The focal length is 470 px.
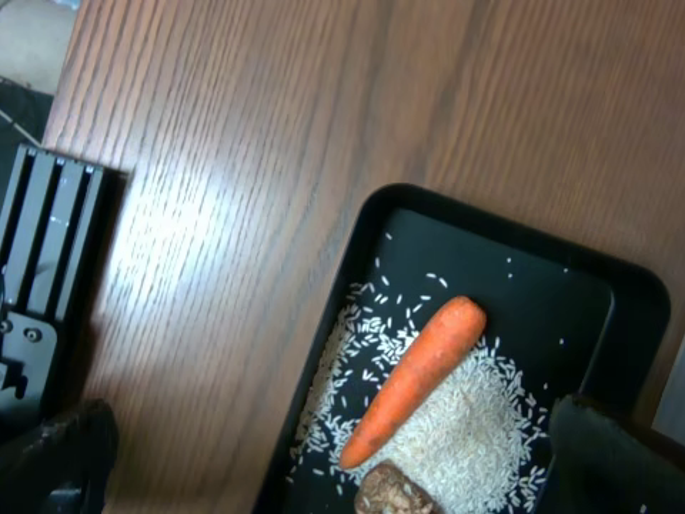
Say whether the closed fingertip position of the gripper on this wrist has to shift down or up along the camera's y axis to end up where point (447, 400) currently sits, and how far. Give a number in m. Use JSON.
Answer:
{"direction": "down", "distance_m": 0.059}

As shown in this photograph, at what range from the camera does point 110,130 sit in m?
0.308

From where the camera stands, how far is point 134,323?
1.027 ft

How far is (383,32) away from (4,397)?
0.337 meters

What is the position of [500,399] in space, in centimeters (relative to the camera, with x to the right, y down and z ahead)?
(10.2, 9.2, 30.1)

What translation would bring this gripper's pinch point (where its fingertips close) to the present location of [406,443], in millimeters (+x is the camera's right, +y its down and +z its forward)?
(44, 87, 205)

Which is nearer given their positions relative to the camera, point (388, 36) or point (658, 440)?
point (658, 440)

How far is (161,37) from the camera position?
305mm

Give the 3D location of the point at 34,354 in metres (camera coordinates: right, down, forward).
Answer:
(-0.194, 0.062, 0.286)

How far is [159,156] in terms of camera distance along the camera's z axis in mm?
308

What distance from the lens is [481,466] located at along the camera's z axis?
0.989ft

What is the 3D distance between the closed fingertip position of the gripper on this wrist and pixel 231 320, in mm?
229

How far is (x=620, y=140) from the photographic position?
30.1cm

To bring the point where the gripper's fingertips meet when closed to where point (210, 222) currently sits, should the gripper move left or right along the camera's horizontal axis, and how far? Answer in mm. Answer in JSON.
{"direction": "left", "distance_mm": 86}

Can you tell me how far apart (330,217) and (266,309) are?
7.5 centimetres

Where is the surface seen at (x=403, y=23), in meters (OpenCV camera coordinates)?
(0.039, -0.153, 0.303)

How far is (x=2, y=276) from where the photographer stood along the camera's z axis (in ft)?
0.919

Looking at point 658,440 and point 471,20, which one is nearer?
point 658,440

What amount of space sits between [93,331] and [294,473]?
168 millimetres

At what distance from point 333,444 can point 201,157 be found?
21.1 cm

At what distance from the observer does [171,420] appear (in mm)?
315

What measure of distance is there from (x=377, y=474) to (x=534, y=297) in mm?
151

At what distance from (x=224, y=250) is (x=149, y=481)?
17.0cm

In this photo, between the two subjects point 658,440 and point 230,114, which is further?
point 230,114

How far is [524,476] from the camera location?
0.305 m
